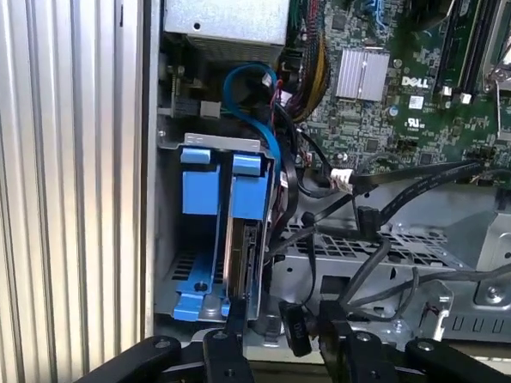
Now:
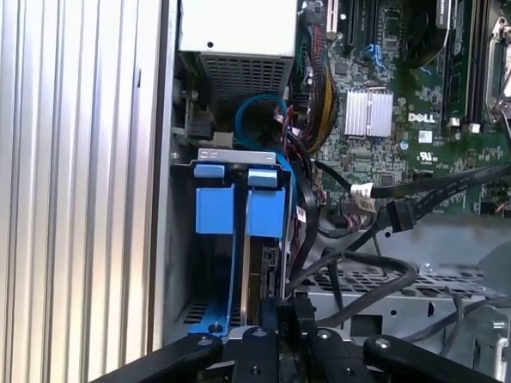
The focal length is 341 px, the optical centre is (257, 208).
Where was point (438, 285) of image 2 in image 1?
[405, 248]
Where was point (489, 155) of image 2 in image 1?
[475, 125]
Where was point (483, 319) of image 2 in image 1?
[433, 290]
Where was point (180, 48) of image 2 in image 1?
[165, 29]
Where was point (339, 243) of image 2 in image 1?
[320, 203]
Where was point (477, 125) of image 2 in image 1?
[469, 96]
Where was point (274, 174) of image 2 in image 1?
[258, 161]
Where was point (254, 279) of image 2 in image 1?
[235, 254]
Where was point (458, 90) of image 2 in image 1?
[456, 57]
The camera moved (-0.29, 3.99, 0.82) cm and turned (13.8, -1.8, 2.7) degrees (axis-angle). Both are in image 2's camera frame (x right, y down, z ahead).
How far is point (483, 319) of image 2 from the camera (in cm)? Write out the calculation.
In image 1: (433, 290)
Lens distortion: small
Corrected for the turn = (433, 290) rotated by (-13.8, 1.8, -2.7) degrees = (470, 377)
Parallax in y = 377 − 319 = 58 px
Pixels from centre = 377 − 208 = 169 px
Depth = (focal length × move down − pixels from centre × move ahead) ÷ parallax = (341 × 3.99 − 169 × 0.82) ÷ 58 = (1360.59 − 138.58) ÷ 58 = 1222.01 ÷ 58 = 21.1 cm
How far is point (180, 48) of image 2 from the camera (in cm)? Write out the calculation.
In image 1: (165, 29)
Lens distortion: small
Corrected for the turn = (165, 29) rotated by (-13.8, 1.8, -2.7) degrees = (178, 128)
Parallax in y = 128 − 48 = 80 px
Pixels from centre = 128 − 208 = -80 px
Depth = (focal length × move down − pixels from centre × move ahead) ÷ parallax = (341 × 3.99 − (-80) × 0.82) ÷ 80 = (1360.59 − (-65.6)) ÷ 80 = 1426.19 ÷ 80 = 17.8 cm
